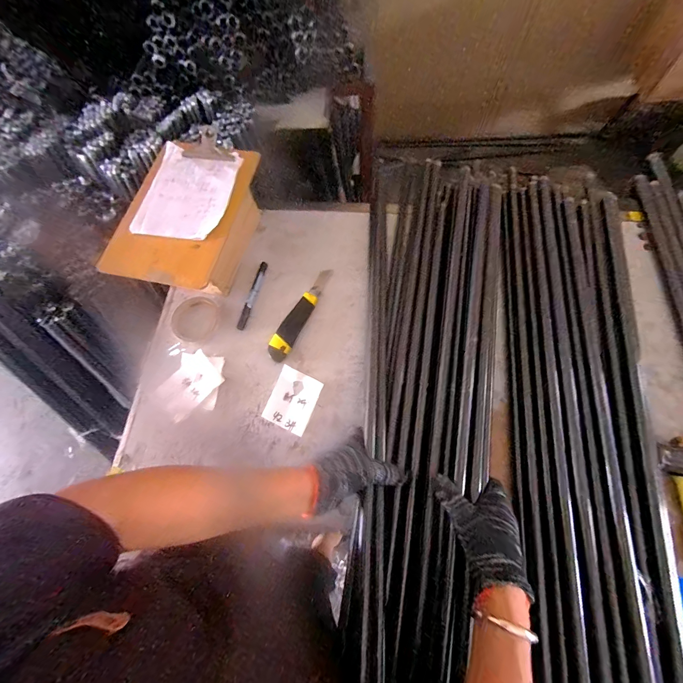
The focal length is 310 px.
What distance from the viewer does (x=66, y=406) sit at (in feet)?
3.08

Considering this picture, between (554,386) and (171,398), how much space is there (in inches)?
24.33

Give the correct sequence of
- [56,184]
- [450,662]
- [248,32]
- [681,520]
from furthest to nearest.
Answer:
[56,184], [248,32], [681,520], [450,662]

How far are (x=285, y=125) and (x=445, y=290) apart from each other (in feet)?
1.93

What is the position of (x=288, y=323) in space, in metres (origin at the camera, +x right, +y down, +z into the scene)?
(-0.096, -0.033, 0.569)

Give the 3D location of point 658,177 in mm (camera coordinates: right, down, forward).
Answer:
(626, -324, 612)

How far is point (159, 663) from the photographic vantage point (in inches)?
10.39

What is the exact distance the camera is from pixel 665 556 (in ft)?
1.25

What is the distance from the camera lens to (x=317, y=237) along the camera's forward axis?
0.61 metres

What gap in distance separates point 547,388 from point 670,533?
0.21 meters

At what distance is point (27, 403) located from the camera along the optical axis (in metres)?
1.37

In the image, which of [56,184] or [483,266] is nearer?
[483,266]

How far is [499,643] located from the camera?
29.1cm

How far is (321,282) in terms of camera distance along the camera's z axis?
594 mm

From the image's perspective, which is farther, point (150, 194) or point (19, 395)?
point (19, 395)

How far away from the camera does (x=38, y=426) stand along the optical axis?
4.620ft

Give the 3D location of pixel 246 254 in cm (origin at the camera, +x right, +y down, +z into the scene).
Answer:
(-18.5, -16.8, 60.0)

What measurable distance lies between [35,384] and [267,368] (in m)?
0.83

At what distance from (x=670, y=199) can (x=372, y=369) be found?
2.239 feet

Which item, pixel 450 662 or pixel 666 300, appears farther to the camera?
pixel 666 300

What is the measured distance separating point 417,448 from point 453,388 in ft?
0.34

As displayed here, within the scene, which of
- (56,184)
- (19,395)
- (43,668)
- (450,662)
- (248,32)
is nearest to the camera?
(43,668)

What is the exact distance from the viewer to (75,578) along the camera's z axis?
0.24m
